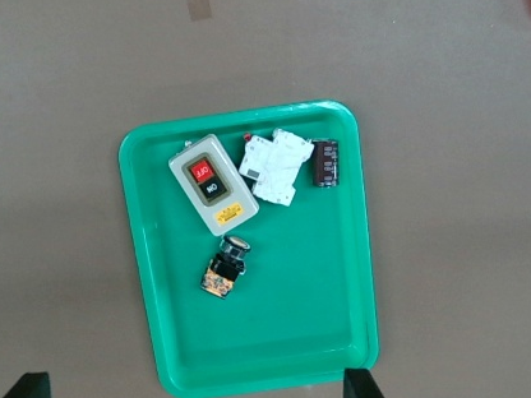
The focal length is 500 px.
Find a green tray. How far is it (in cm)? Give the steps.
Location: (296, 322)
Edges: (234, 113), (272, 388)
Size in the image = √((272 - 234)² + (388 - 113)²) = 278 px
Real size ≈ 33.5 cm
Depth = focal length · real size / size in the image = 500 · 33.5 / 278 = 60.3 cm
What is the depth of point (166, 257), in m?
0.59
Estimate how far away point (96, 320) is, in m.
0.61
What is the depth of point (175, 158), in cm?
52.4
